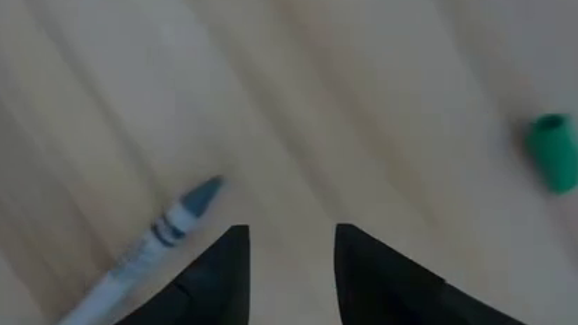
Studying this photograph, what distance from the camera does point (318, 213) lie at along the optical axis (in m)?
0.136

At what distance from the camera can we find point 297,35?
0.424ft

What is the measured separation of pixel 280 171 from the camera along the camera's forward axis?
13.3 cm

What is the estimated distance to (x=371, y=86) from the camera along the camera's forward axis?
0.133 meters

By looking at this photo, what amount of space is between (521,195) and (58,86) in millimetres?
139

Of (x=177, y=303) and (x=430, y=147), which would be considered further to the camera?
(x=430, y=147)

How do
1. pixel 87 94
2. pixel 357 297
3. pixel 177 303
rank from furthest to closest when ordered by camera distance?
1. pixel 87 94
2. pixel 357 297
3. pixel 177 303

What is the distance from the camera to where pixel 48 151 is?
12.7cm

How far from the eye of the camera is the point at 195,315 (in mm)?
62

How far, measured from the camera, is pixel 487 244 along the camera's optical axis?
0.464 feet

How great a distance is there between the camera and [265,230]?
13.5 centimetres

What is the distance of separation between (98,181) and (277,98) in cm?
5.8

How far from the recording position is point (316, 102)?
0.132m

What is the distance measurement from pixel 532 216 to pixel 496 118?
0.032 m

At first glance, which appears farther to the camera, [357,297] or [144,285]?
[144,285]

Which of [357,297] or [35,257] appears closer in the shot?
[357,297]

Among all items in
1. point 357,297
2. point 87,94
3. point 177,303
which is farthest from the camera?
point 87,94

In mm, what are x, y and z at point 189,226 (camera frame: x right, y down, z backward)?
(-30, 19, -132)

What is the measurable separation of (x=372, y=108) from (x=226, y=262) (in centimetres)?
7.1

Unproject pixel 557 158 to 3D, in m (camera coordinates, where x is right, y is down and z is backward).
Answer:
(0.075, -0.001, -0.134)

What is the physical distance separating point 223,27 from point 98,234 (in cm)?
7.1

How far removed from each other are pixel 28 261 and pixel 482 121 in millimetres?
141

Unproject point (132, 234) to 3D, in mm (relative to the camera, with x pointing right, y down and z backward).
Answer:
(-47, 22, -132)
